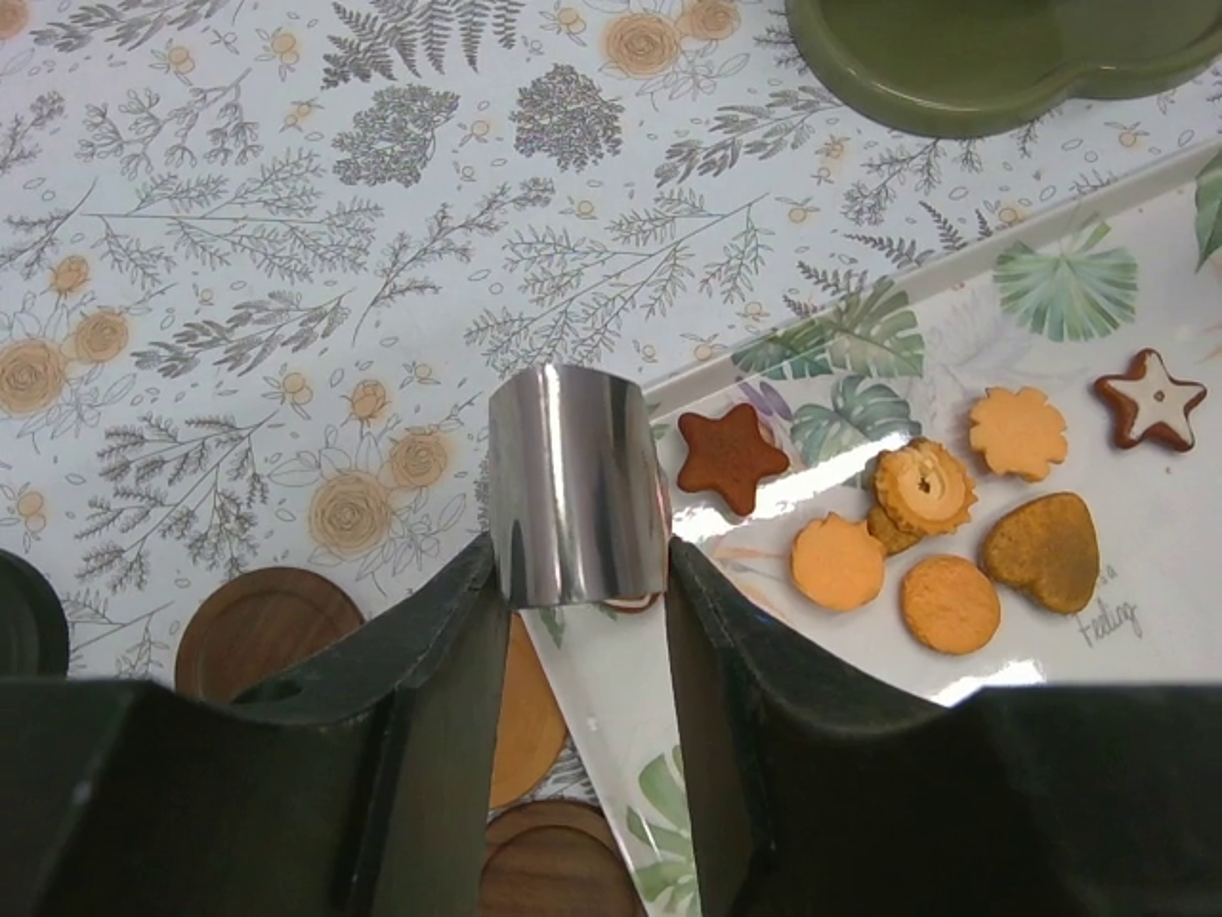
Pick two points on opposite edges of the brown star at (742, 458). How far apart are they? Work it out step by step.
Real span ≈ 4.6 cm
Edge pixels: (680, 432), (776, 473)
Span in pixels = √((776 − 680)² + (473 − 432)²) = 104 px
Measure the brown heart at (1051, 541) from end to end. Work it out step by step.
Real span ≈ 5.0 cm
Edge pixels: (1024, 593), (1076, 495)
Span in pixels = √((1076 − 1024)² + (593 − 495)²) = 111 px
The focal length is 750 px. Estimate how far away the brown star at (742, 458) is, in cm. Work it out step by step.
Distance = focal length × real span / span in pixels = 750 × 4.6 / 104 = 33.2 cm
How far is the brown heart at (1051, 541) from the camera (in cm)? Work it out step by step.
Distance = focal length × real span / span in pixels = 750 × 5.0 / 111 = 33.8 cm
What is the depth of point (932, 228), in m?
0.37
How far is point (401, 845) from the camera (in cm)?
6.8
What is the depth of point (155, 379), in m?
0.37
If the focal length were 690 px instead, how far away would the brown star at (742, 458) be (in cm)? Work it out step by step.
Distance = focal length × real span / span in pixels = 690 × 4.6 / 104 = 30.5 cm
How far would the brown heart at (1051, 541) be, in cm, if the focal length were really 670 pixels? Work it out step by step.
Distance = focal length × real span / span in pixels = 670 × 5.0 / 111 = 30.2 cm
